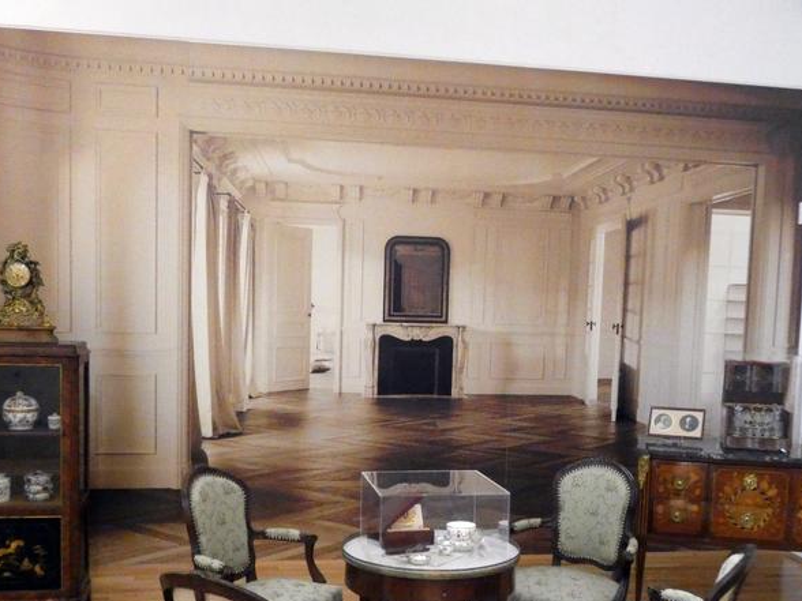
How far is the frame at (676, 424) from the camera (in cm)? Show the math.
Endpoints: (648, 421), (704, 424)
Physical size ≈ 31.2 cm
Size in pixels = sqrt((704 - 648)^2 + (424 - 421)^2) = 56 px
Focal length ≈ 940 px
Distance from the camera = focal length * physical size / size in pixels = 940 * 31.2 / 56 = 523.7 cm
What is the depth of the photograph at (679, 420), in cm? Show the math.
Endpoints: (648, 421), (704, 424)
Physical size ≈ 31.3 cm
Size in pixels = sqrt((704 - 648)^2 + (424 - 421)^2) = 56 px
Distance from the camera = focal length * physical size / size in pixels = 940 * 31.3 / 56 = 525.4 cm
